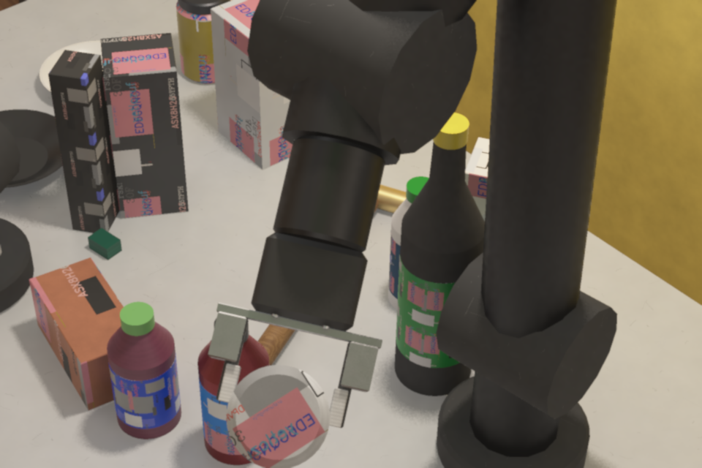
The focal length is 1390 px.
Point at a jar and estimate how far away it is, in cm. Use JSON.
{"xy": [278, 417], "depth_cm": 84.6}
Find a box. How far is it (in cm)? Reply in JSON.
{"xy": [85, 140], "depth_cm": 142.9}
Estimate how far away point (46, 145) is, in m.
1.624
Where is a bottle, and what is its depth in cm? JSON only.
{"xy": [435, 263], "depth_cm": 123.0}
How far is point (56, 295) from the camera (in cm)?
134.9
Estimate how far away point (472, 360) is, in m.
1.179
